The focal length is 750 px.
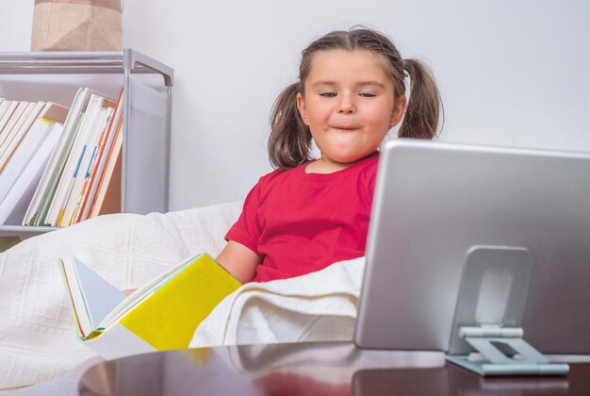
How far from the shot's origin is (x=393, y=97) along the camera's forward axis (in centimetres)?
148

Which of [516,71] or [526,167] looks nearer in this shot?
[526,167]

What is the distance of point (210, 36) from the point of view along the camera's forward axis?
212cm

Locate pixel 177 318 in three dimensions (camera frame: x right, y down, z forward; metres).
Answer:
(-0.14, 0.15, 0.92)

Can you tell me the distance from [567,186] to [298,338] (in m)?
0.36

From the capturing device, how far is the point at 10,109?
6.53ft

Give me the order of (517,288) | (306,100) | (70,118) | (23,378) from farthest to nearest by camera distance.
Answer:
(70,118)
(306,100)
(23,378)
(517,288)

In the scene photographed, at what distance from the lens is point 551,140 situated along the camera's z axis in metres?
1.98

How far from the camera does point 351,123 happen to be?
1.40 metres

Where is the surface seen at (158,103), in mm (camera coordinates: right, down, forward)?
(-374, -260, 2053)

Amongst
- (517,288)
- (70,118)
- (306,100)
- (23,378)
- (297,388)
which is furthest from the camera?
(70,118)

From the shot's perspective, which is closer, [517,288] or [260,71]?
[517,288]

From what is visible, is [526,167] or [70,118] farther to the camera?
[70,118]

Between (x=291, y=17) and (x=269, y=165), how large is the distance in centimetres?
41

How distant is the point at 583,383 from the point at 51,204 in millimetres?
1579

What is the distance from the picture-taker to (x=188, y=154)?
7.03 ft

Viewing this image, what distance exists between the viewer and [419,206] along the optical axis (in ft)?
2.01

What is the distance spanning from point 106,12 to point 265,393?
1.66 metres

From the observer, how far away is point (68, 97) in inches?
87.7

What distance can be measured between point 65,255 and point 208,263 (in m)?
0.55

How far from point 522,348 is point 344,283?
28 centimetres

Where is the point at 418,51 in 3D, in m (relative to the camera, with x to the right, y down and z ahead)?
(0.33, -0.39, 2.01)

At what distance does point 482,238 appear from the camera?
2.06ft
